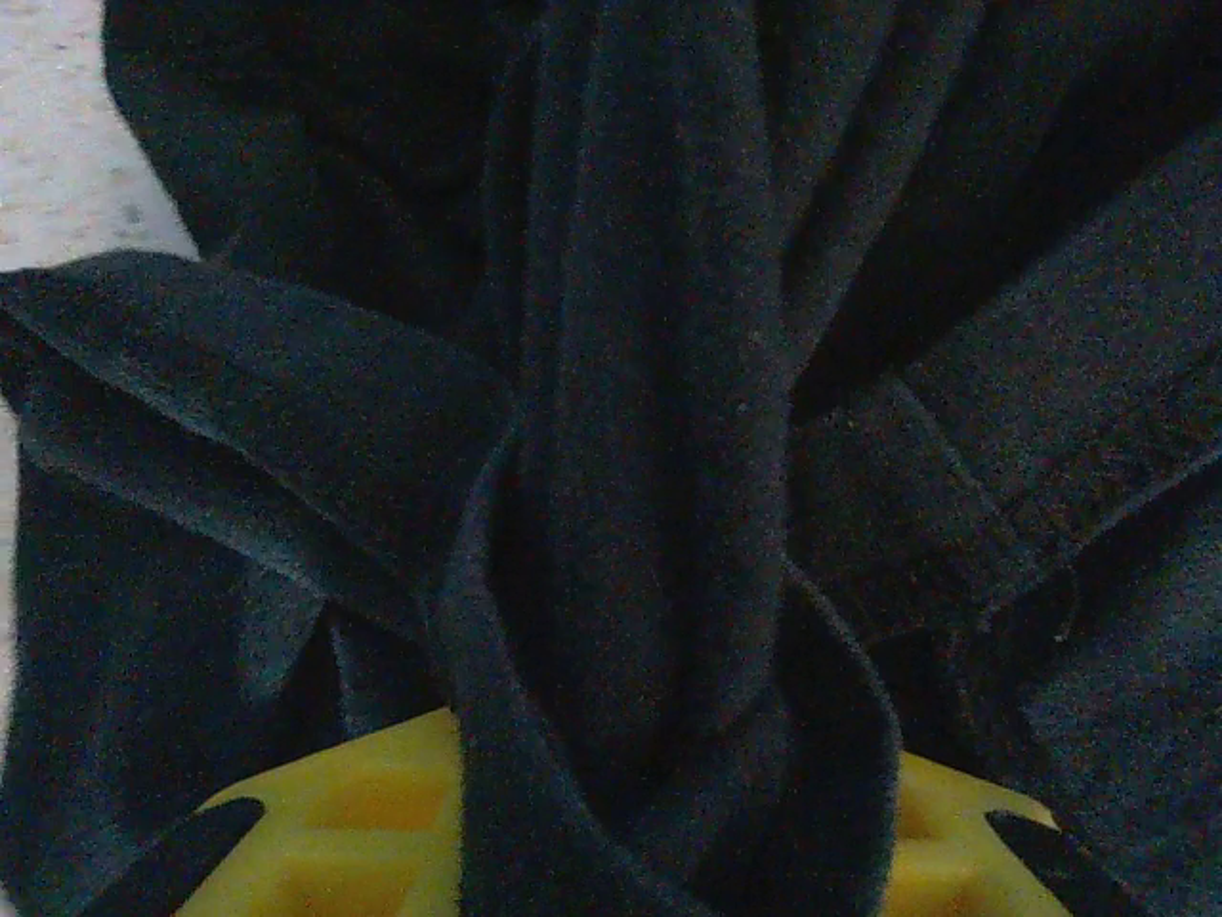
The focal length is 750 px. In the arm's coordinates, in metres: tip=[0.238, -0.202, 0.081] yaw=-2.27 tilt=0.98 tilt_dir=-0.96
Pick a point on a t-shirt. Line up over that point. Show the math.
T-shirt: at (650, 383)
Going straight down, the gripper lands at: (621, 730)
Error right in the image ≈ -0.014 m, after correcting for the viewing angle (in raw pixels, the point is right of the landing spot)
Error up in the image ≈ 0.021 m
Image right, in the arm's axes = (cos(yaw), sin(yaw)) = (cos(-2.27), sin(-2.27)) = (-0.644, -0.765)
Image up, in the arm's axes = (-sin(yaw), cos(yaw)) = (0.765, -0.644)
Move = error right * image right + error up * image up = -0.014 * (-0.644, -0.765) + 0.021 * (0.765, -0.644) = (0.025, -0.003) m
New position = tip + move = (0.238, -0.202) + (0.025, -0.003) = (0.263, -0.205) m
Distance to move = sqrt(0.025^2 + (-0.003)^2) = 0.025 m
Lined up before moving (within 0.02 m)? 0.025 >= 0.02, so no
